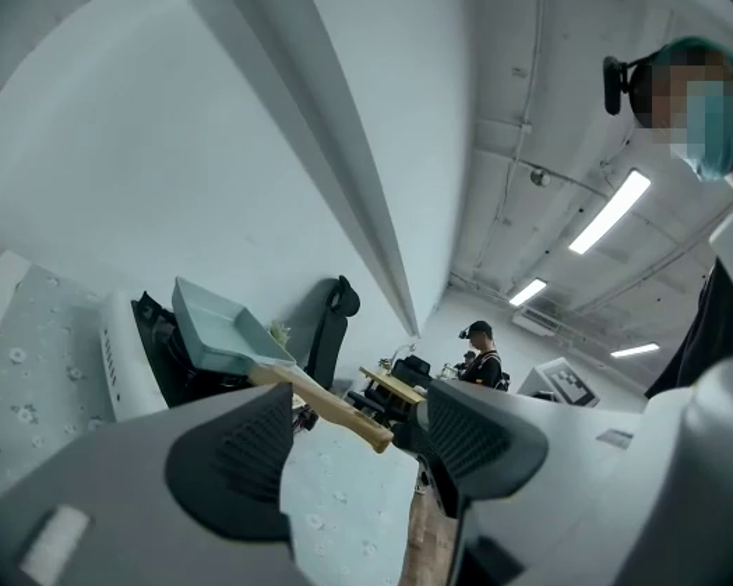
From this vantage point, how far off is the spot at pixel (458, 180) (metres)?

1.712 metres

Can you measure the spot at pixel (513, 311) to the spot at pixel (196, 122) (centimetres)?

547.8 centimetres

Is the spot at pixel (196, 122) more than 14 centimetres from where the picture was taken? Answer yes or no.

Yes

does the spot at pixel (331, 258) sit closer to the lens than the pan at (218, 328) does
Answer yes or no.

No

